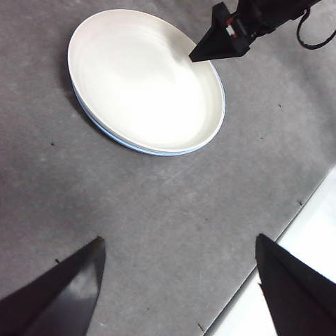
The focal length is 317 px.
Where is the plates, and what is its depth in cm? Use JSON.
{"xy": [145, 80], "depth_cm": 42.0}
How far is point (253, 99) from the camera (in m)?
0.494
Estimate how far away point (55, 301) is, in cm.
8.3
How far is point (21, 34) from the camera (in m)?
0.379
